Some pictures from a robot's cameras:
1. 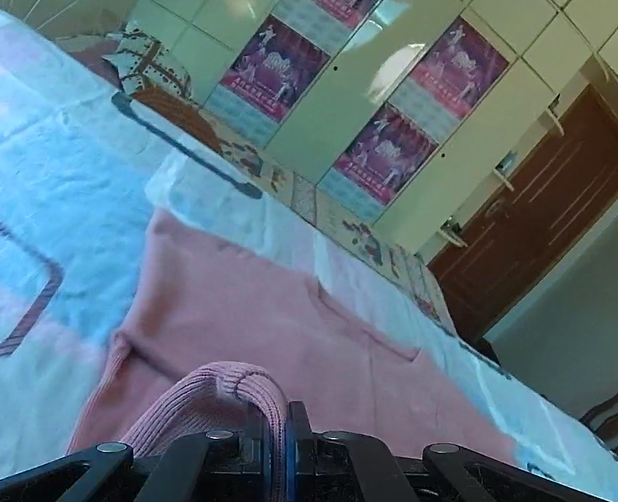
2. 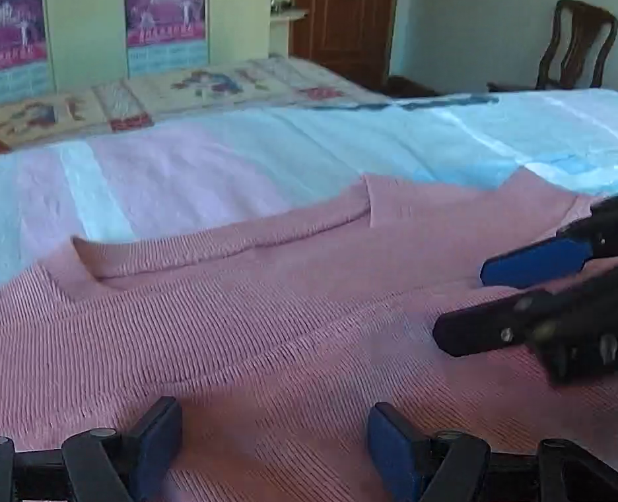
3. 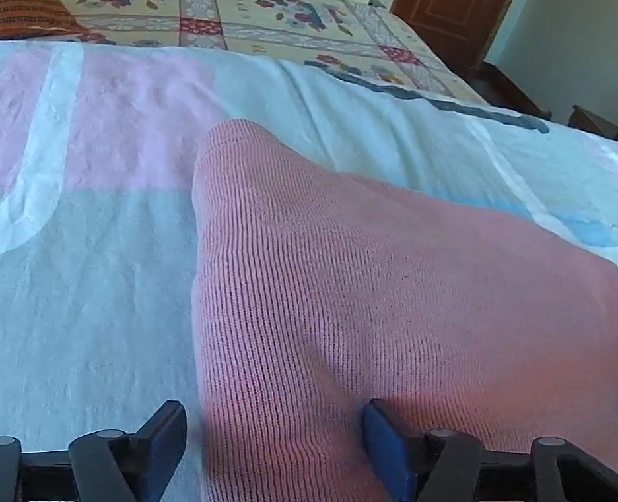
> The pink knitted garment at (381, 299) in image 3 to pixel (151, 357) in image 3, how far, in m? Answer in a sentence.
They're about 0.09 meters apart.
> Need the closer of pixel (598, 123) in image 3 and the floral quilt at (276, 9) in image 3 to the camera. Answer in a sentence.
The closer one is the floral quilt at (276, 9) in image 3.
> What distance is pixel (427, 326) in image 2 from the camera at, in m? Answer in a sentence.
It's roughly 0.20 meters from the lens.
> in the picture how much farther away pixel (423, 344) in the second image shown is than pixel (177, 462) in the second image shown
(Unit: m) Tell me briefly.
Just about 0.05 meters.
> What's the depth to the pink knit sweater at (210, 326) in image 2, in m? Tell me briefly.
Roughly 0.20 meters from the viewpoint.
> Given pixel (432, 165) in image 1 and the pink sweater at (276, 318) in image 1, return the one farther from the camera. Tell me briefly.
Pixel (432, 165) in image 1.
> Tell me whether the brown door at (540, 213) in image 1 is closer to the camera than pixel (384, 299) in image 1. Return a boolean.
False
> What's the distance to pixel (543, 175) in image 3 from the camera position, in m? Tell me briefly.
Looks like 0.40 meters.
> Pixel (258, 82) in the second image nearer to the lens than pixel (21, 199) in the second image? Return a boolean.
False
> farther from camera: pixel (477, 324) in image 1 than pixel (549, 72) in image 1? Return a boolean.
True
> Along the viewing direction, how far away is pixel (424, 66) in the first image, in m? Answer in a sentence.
Its depth is about 2.45 meters.
